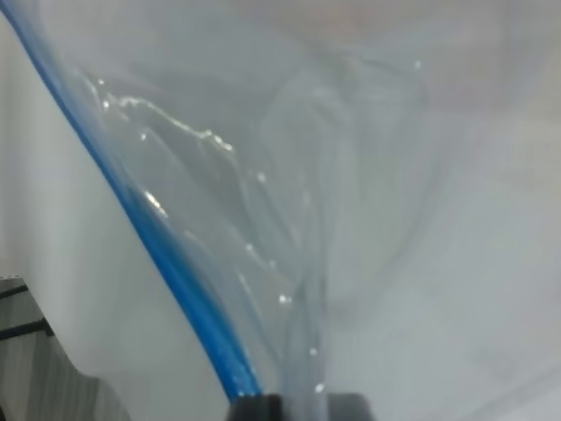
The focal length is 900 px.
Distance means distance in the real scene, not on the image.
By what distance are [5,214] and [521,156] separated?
18.69 inches

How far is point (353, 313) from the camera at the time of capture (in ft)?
0.982

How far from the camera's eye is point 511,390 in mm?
258

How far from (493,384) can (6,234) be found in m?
0.463

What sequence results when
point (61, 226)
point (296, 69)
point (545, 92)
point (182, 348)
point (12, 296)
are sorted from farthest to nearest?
point (12, 296) > point (61, 226) > point (182, 348) > point (296, 69) > point (545, 92)

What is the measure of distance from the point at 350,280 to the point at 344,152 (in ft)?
0.142

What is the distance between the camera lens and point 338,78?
0.313m

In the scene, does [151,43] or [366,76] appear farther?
[151,43]

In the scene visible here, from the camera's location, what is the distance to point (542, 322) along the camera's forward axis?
0.248m

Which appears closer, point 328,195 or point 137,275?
point 328,195

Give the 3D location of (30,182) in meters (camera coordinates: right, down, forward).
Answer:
(-0.164, -0.019, 0.597)

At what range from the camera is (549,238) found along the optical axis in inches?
9.66

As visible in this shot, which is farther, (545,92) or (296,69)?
(296,69)

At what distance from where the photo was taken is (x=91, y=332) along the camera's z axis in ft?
1.721

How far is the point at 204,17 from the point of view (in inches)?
14.72

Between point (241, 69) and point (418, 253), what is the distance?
0.381 feet

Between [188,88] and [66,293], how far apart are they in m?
0.223

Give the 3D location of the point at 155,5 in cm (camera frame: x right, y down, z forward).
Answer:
(-5.5, -9.0, 40.0)

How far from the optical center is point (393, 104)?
292mm

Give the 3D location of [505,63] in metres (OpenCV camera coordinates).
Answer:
(0.063, -0.041, 0.257)

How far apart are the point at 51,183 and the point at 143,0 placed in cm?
19.3

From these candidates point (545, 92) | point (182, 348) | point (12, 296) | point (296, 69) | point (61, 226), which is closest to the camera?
point (545, 92)

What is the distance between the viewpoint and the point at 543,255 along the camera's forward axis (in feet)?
0.810
